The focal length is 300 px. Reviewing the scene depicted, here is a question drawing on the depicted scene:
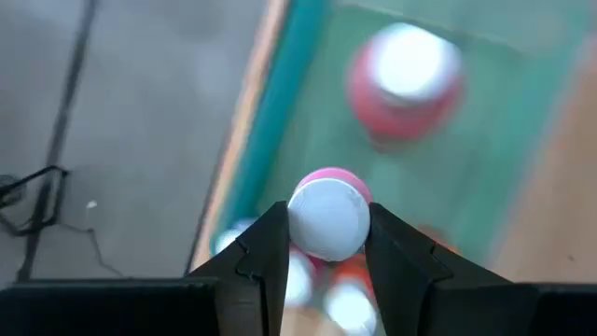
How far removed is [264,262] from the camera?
0.213ft

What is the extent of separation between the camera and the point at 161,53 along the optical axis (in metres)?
1.280

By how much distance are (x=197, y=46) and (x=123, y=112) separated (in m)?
0.443

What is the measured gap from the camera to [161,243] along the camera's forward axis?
4.164ft

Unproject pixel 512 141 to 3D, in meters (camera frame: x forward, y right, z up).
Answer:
(0.245, 0.173, 0.024)

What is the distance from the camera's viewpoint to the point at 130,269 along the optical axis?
1.301 m

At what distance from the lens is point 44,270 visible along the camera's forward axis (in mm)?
1405

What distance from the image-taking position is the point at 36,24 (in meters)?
1.444

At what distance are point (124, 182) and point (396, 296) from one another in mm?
1468

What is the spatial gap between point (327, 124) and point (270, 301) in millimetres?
222

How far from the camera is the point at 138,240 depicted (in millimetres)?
1293

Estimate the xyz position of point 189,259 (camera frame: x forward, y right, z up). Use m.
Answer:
(1.243, -0.457, -0.369)

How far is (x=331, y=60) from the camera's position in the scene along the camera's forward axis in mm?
275

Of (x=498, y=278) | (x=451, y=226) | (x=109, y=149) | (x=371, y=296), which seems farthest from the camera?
(x=109, y=149)

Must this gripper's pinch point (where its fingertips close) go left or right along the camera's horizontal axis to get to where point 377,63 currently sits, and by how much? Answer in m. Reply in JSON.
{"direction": "right", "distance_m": 0.018}

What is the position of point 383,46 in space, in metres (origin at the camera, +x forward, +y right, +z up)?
(0.110, 0.031, 0.046)

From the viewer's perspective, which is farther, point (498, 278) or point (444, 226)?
point (444, 226)

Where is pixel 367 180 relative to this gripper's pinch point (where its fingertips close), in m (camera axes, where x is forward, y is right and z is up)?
(0.161, 0.049, 0.010)

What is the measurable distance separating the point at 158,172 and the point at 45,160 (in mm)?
625

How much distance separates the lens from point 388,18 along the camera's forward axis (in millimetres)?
266

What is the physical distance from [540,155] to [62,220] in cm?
174.4

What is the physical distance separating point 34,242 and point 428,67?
6.216ft

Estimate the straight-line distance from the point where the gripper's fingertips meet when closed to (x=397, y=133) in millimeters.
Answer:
57

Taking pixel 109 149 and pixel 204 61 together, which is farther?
pixel 109 149

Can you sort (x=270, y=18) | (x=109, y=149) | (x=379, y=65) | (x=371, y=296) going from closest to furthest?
(x=379, y=65)
(x=371, y=296)
(x=270, y=18)
(x=109, y=149)

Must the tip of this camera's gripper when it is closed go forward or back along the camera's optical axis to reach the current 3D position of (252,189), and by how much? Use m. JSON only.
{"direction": "forward", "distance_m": 0.155}

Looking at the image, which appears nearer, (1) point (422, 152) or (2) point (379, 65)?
(2) point (379, 65)
